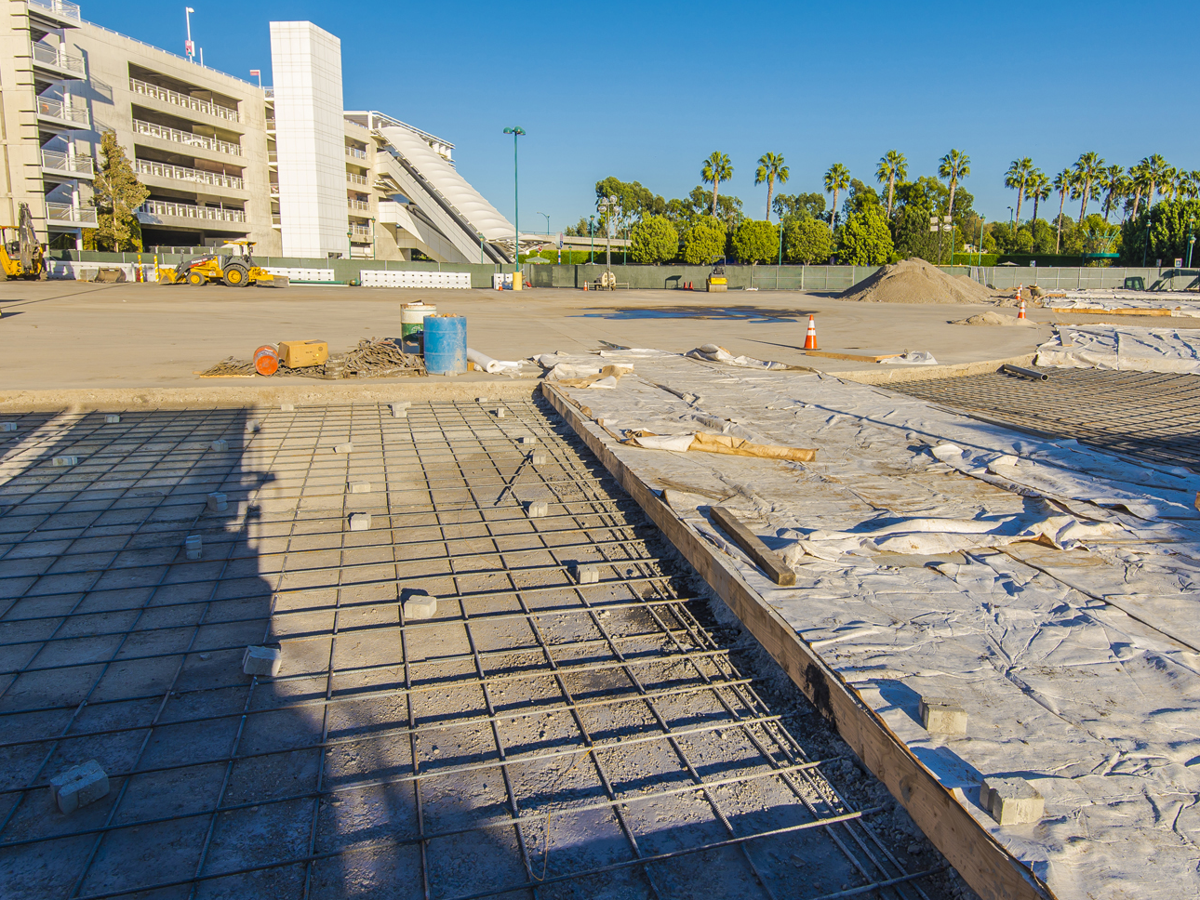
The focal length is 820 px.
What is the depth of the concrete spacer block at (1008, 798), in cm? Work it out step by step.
Endpoints: (980, 800), (1043, 800)
Physical size ≈ 16.8 cm
Size in pixels = 1043 − 980 = 63 px
Depth = focal length × physical size / size in pixels = 820 × 16.8 / 63 = 218.7 cm
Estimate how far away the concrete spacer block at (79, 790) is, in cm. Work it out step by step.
Endpoints: (53, 798), (106, 774)
Physical size ≈ 17.7 cm
Size in pixels = √((106 − 53)² + (798 − 774)²) = 58 px
Depth = focal length × physical size / size in pixels = 820 × 17.7 / 58 = 250.2 cm
